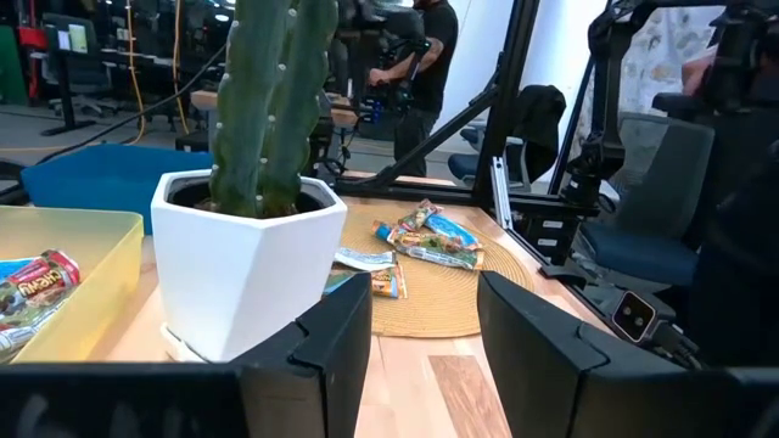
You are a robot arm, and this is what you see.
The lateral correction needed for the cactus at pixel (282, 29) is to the left.
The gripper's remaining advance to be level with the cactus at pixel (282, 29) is 17 centimetres.
